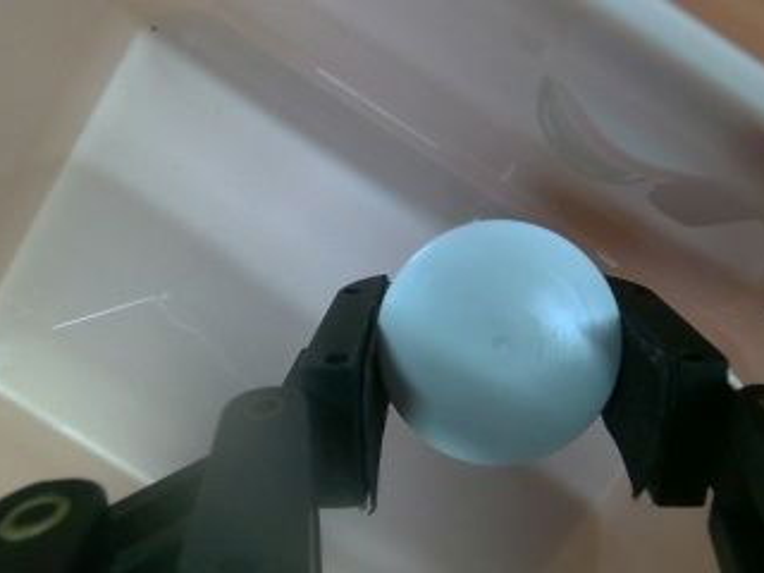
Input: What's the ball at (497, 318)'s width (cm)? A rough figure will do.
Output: approximately 4 centimetres
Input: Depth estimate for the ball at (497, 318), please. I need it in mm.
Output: approximately 84 millimetres
